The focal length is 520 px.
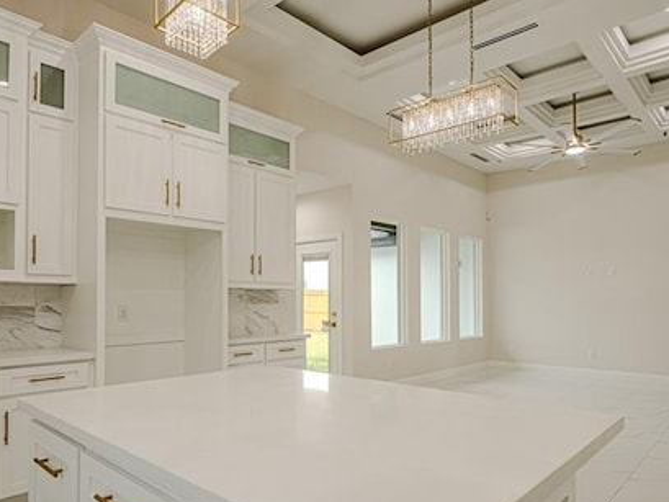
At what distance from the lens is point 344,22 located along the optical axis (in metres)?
4.49

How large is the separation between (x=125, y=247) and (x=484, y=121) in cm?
274

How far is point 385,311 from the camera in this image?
22.7 ft

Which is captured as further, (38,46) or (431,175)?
(431,175)

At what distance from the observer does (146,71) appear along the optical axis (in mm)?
3512

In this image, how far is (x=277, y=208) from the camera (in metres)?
4.65

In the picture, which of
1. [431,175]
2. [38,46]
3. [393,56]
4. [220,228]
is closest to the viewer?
[38,46]

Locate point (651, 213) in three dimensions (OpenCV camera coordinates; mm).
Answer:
(4433, -516, 7275)

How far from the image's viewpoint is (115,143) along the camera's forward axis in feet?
10.9

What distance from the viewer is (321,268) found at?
6451 mm

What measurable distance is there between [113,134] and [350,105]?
3193mm

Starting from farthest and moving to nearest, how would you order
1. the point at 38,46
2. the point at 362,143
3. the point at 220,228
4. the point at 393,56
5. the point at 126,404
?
the point at 362,143
the point at 393,56
the point at 220,228
the point at 38,46
the point at 126,404

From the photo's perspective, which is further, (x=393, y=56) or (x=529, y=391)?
(x=529, y=391)

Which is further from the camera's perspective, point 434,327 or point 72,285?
point 434,327

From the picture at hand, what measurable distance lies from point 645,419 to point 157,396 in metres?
5.14

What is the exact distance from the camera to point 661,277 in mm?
7129

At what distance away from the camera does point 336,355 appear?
5959 millimetres

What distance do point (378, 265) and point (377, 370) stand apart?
1536 mm

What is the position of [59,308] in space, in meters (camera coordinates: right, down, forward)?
(-1.89, 0.40, 3.50)

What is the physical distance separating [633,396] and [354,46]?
529 centimetres

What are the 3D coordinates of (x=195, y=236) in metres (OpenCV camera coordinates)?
(-1.12, -0.11, 4.13)

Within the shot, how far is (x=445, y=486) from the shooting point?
0.93m

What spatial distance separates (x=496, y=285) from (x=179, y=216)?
6418mm
